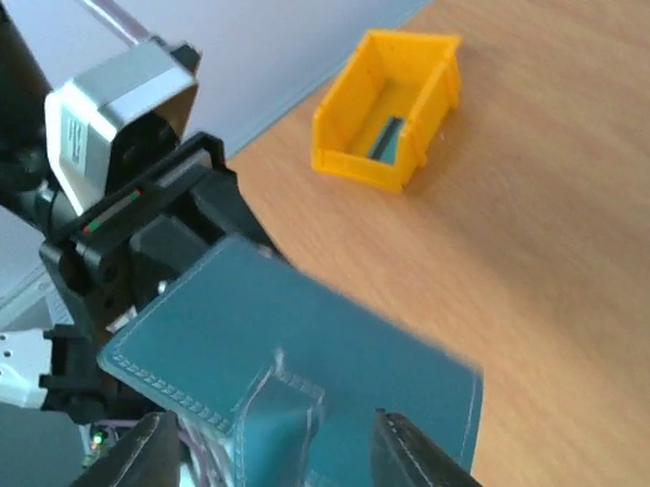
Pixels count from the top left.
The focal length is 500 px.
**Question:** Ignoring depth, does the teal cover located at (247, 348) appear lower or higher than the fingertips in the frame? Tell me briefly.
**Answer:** The teal cover located at (247, 348) is higher in the frame.

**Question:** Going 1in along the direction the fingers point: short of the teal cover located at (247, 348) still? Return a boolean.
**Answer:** true

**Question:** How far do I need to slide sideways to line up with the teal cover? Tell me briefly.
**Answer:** Estimate: 0.3in left.

